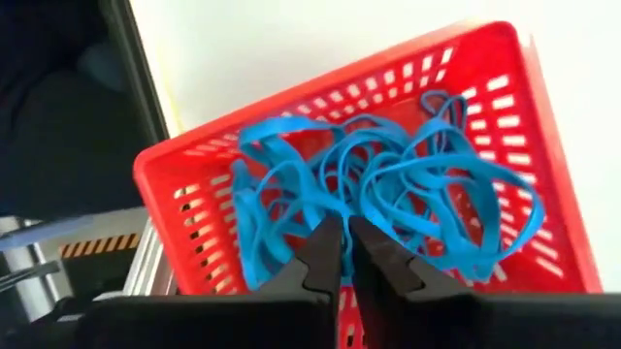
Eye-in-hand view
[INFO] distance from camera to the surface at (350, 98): 0.13 m.
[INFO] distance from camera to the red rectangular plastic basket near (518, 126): 0.11 m.
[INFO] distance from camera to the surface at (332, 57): 0.16 m.
